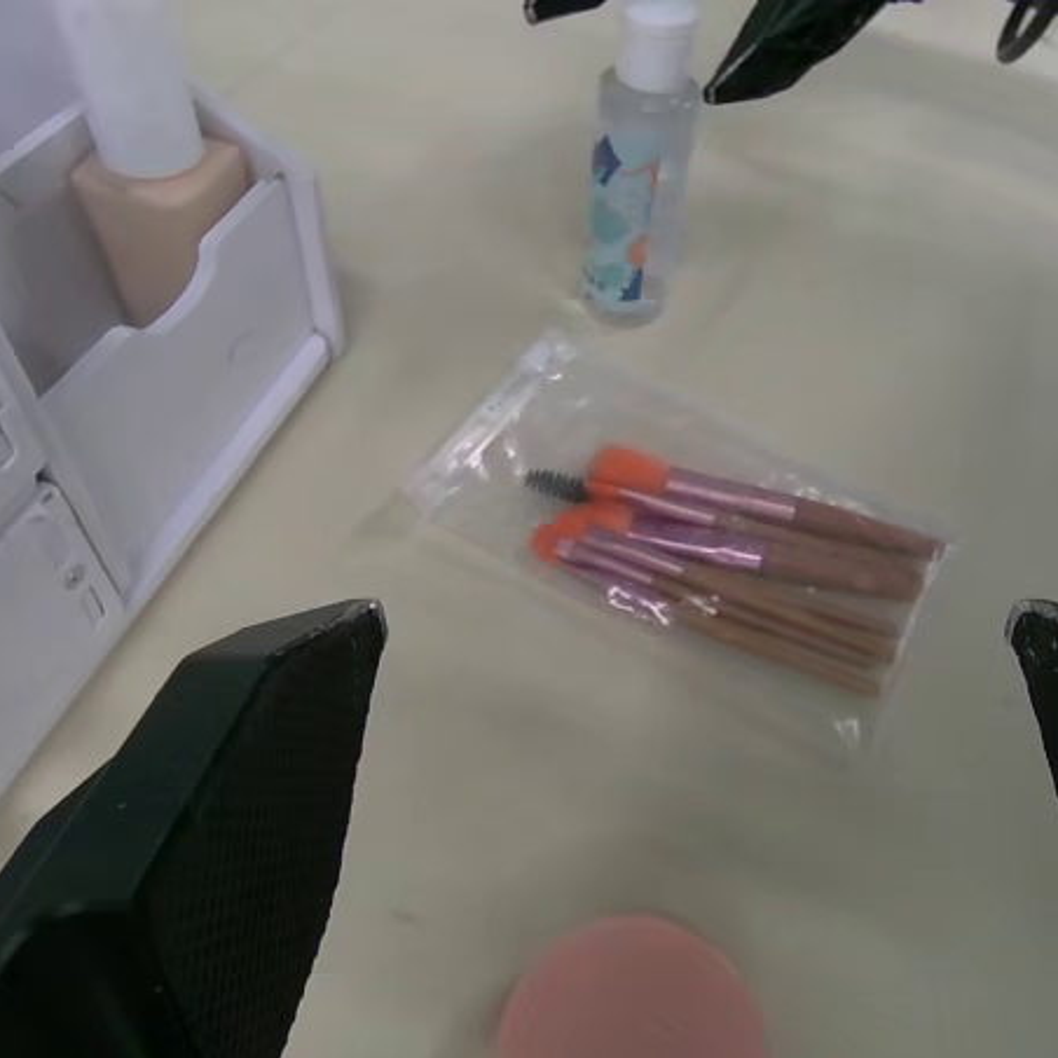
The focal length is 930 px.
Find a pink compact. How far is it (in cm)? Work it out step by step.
Location: (633, 1054)
Opposite edges: (502, 1019), (761, 1019)
Size in pixels = 761 − 502 = 259 px
Real size ≈ 5.3 cm
Distance = focal length × real size / size in pixels = 930 × 5.3 / 259 = 19.0 cm
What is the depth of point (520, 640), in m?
0.258
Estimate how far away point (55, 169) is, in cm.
21.3
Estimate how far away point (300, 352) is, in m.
0.280
